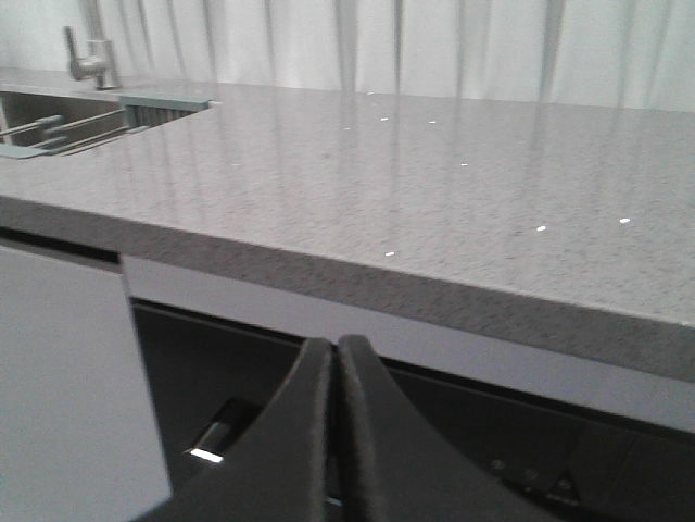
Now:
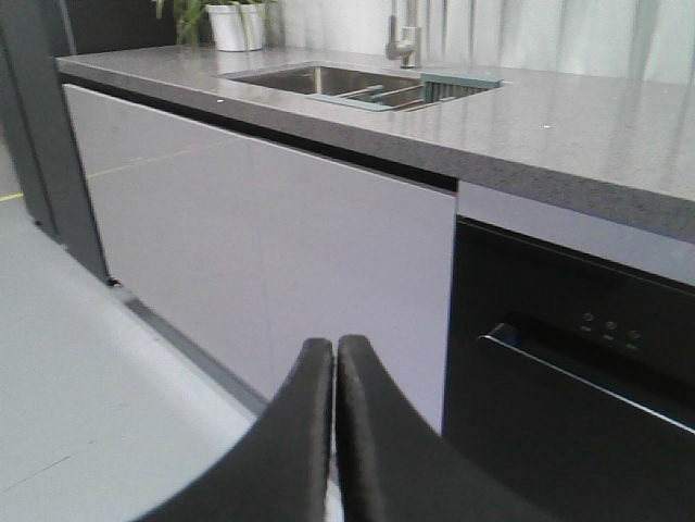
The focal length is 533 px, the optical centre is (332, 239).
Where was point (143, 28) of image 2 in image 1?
out of view
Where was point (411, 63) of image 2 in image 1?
[107, 83]
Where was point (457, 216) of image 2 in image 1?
[132, 299]
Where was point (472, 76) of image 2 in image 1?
[179, 97]
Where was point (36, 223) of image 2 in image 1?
out of view
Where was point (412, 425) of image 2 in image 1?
on the gripper
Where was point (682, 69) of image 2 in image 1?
[388, 78]
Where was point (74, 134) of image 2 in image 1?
out of view
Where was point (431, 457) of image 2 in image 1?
on the gripper
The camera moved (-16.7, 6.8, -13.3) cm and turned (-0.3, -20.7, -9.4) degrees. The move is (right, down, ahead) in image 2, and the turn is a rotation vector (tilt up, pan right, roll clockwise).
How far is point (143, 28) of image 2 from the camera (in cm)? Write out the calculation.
In image 1: out of view, so can't triangulate
Depth ~ 173.7 cm
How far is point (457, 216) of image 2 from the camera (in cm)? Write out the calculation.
In image 1: (132, 299)
Lens distortion: small
Without the rotation = (132, 299) rotated by (0.3, 20.7, 9.4) degrees = (326, 276)
Disparity in x = 326 - 457 = -131 px
Pixels from centre = 326 - 332 = -6 px
Depth = (focal length * move right - pixels from centre * move ahead) / disparity = (533 * (-16.7) - (-6) * (-13.3)) / (-131) = (-8901.1 - 79.8) / (-131) = -8980.9 / (-131) = 68.6 cm
